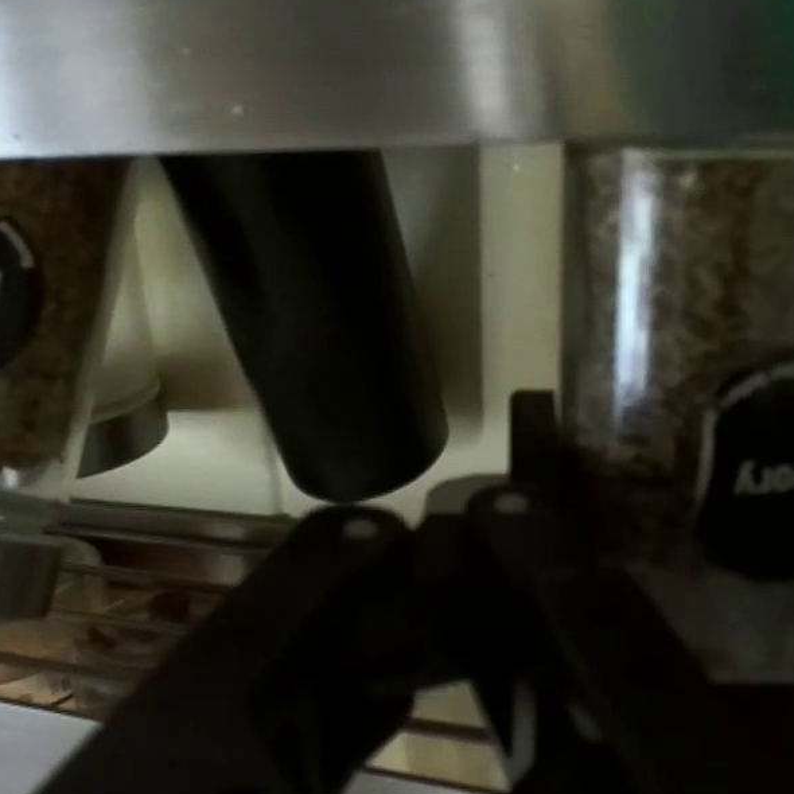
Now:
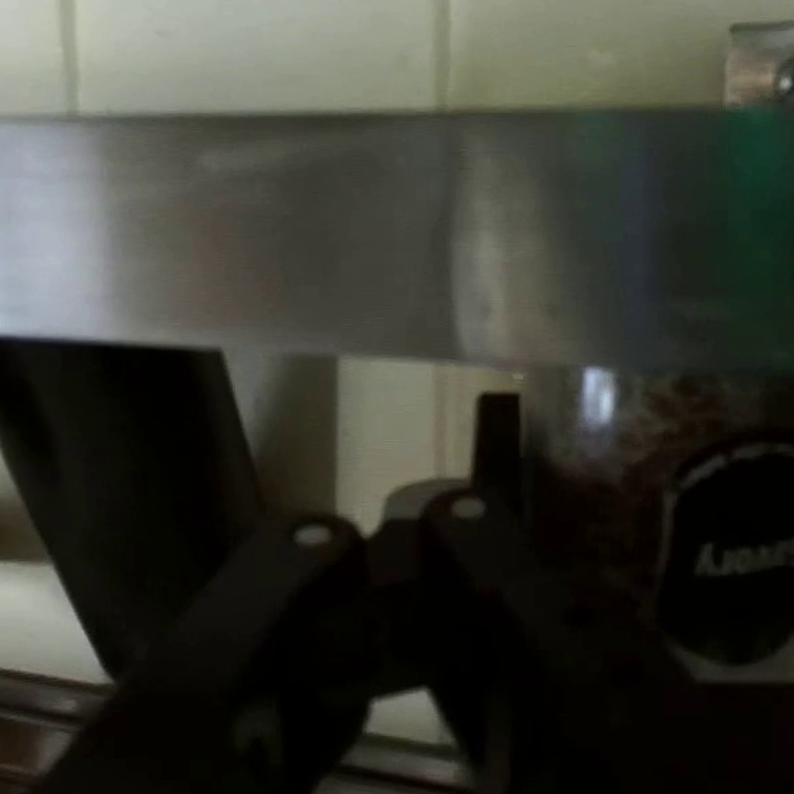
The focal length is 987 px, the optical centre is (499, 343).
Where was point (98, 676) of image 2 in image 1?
[268, 508]
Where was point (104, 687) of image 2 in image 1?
[274, 517]
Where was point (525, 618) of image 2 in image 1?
on the gripper
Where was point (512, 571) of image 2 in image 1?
on the gripper
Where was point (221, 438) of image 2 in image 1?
[394, 270]
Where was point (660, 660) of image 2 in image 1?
on the gripper
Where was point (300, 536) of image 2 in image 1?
on the gripper
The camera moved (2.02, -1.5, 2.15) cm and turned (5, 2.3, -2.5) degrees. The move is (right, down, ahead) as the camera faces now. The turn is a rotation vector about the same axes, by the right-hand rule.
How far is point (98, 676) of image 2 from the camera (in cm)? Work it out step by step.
Match in image 1: (268, 508)
Lens distortion: small
Without the rotation = (268, 508) rotated by (-5, -2.3, 2.5) degrees = (212, 589)
Parallax in x = 212 − 98 = 114 px
Pixels from centre = 212 − 499 = -287 px
Depth = (focal length × move right − pixels from centre × move ahead) ÷ parallax = (987 × 2.02 − (-287) × 2.15) ÷ 114 = (1993.74 − (-617.05)) ÷ 114 = 2610.79 ÷ 114 = 22.9 cm
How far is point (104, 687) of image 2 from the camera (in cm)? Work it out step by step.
Match in image 1: (274, 517)
Lens distortion: small
Without the rotation = (274, 517) rotated by (-5, -2.3, 2.5) degrees = (218, 598)
Parallax in x = 218 − 104 = 114 px
Pixels from centre = 218 − 499 = -281 px
Depth = (focal length × move right − pixels from centre × move ahead) ÷ parallax = (987 × 2.02 − (-281) × 2.15) ÷ 114 = (1993.74 − (-604.15)) ÷ 114 = 2597.89 ÷ 114 = 22.8 cm
